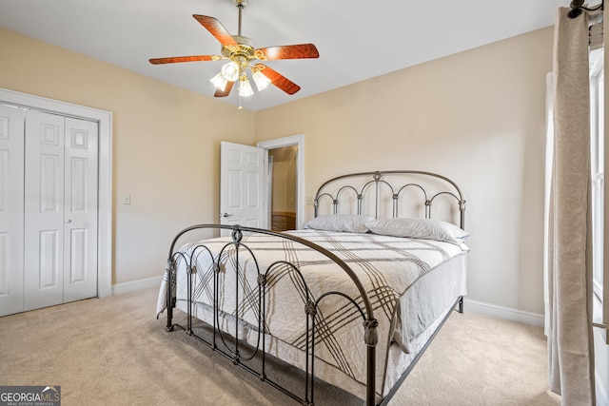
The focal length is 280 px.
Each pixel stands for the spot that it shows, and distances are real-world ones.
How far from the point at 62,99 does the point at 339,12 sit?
9.16 feet

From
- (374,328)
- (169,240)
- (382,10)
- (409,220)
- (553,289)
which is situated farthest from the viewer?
(169,240)

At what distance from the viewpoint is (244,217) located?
4.19 meters

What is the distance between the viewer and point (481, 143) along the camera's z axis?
261 centimetres

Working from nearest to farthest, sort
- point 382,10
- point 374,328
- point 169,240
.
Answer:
point 374,328
point 382,10
point 169,240

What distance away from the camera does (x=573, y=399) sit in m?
1.10

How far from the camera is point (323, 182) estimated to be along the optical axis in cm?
379

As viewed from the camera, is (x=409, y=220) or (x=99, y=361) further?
(x=409, y=220)

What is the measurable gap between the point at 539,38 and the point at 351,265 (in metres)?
2.66

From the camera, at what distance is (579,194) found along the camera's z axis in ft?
3.60

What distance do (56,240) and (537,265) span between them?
4.48m

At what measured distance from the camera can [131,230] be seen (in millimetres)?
3225

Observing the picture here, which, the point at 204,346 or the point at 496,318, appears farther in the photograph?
the point at 496,318

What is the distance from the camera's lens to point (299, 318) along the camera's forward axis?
1.36 metres

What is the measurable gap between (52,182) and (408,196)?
365 centimetres

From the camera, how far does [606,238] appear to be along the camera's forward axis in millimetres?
988

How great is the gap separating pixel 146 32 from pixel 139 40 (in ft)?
0.60

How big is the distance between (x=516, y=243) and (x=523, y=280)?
317 millimetres

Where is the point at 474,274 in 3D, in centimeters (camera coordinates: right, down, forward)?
(164, 69, 266)

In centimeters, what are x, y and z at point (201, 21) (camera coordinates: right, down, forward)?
(-59, -104, 158)

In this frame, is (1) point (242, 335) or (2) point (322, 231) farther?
(2) point (322, 231)

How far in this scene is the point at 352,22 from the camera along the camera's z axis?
2.32m

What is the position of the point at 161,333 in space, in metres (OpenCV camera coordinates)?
(-1.12, 1.02, 2.16)
